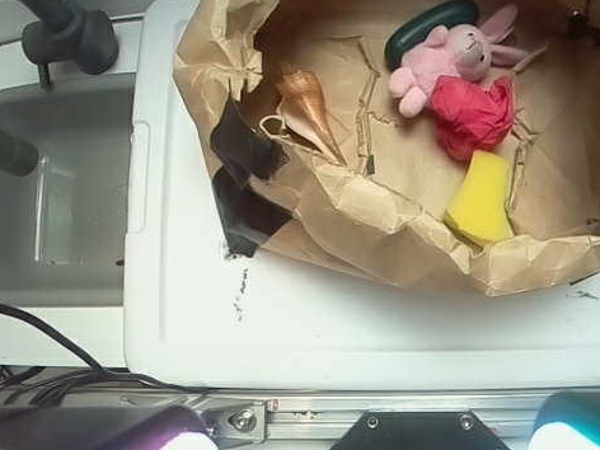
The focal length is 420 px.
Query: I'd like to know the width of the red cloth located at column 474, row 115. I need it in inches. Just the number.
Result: 1.8
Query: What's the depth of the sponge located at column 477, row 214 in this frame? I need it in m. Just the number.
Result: 0.264
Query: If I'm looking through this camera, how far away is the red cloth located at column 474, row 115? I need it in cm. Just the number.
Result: 25.1
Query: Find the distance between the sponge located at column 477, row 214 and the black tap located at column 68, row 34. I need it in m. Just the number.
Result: 0.300
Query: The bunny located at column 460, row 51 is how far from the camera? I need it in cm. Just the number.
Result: 26.6
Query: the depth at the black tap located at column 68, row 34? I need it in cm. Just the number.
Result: 26.2
